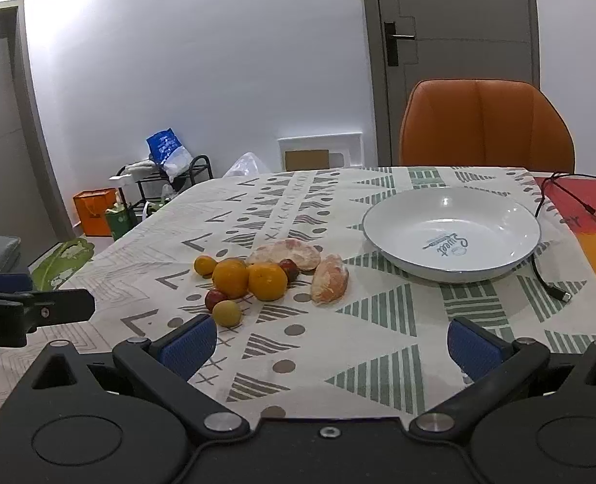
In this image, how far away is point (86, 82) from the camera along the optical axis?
205.9 cm

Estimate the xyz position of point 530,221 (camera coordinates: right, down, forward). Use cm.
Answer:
(26.5, -2.2, 35.2)

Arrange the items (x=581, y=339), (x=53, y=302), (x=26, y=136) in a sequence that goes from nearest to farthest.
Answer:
(x=53, y=302)
(x=581, y=339)
(x=26, y=136)

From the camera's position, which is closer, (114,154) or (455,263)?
(455,263)

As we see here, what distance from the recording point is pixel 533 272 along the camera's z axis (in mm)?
325

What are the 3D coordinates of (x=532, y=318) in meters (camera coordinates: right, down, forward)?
(0.210, 0.072, 0.272)

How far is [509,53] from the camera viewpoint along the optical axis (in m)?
1.390

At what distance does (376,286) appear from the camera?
356 millimetres

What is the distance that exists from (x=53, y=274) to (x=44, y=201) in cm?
68.3

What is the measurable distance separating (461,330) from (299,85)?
6.130 ft

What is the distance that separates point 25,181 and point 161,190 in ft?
4.092

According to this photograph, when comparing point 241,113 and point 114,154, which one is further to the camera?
point 114,154

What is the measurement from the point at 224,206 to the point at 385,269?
34.2cm

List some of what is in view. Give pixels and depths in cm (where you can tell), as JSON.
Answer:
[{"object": "yellow-green fruit", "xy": [227, 312], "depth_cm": 33.4}, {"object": "empty white bowl", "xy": [504, 261]}, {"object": "black cable", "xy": [556, 291]}]

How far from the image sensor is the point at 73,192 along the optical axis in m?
2.518

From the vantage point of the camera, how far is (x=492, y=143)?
0.814 m

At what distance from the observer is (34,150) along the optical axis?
85.56 inches

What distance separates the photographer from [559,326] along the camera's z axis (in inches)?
9.91
